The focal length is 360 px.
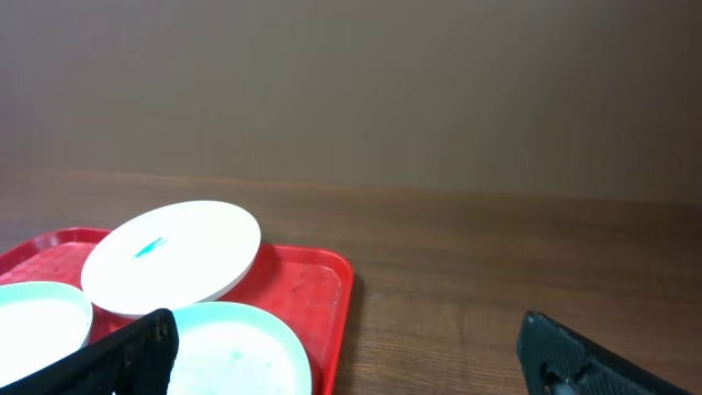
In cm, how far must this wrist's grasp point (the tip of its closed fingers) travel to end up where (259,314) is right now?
24.7

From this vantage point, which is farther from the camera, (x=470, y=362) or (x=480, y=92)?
(x=480, y=92)

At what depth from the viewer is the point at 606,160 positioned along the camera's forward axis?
555 mm

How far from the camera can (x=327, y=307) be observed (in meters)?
0.356

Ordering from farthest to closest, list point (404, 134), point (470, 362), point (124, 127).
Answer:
1. point (124, 127)
2. point (404, 134)
3. point (470, 362)

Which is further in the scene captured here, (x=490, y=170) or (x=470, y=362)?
(x=490, y=170)

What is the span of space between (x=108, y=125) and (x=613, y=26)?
0.820 metres

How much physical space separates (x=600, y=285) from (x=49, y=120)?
90.8cm

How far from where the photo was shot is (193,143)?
25.07 inches

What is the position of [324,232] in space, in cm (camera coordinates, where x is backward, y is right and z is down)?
(-49.1, -3.2, 4.9)

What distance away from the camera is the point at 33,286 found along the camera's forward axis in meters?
0.352

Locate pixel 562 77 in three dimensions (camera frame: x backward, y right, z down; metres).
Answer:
(-0.510, 0.310, -0.172)

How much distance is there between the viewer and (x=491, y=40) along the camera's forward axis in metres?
0.501

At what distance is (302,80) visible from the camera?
0.563m

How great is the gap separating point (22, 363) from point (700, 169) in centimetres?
86.7

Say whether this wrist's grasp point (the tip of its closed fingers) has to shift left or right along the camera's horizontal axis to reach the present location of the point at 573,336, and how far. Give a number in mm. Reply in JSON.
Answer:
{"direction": "right", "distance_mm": 48}

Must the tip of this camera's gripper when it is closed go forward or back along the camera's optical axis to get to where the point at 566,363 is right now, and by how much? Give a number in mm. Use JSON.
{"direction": "back", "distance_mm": 20}

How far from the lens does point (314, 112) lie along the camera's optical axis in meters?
0.583

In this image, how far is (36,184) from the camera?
63.2 centimetres

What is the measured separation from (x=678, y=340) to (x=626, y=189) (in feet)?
1.058

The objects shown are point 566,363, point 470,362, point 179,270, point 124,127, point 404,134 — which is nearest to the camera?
point 566,363

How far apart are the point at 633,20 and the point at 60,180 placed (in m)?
0.947

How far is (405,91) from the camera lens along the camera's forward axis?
54.9 centimetres

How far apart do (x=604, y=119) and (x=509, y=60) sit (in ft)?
0.565

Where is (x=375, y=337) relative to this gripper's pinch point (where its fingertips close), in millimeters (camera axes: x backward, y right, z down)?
(-231, 26, 95)

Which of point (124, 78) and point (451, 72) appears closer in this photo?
point (451, 72)

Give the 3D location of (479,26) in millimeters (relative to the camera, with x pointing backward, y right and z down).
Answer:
(-496, 185, -238)
